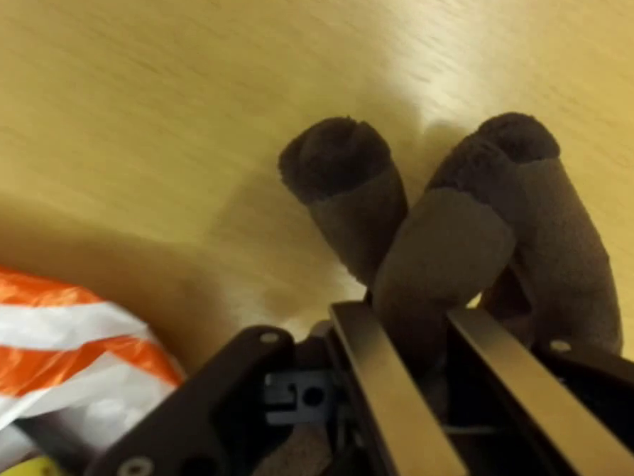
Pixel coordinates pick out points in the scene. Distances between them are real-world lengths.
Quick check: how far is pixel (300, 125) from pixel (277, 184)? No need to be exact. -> 3 cm
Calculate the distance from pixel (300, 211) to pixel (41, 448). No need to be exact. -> 18 cm
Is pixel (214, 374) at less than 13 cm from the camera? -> yes
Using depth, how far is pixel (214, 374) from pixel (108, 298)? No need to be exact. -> 18 cm
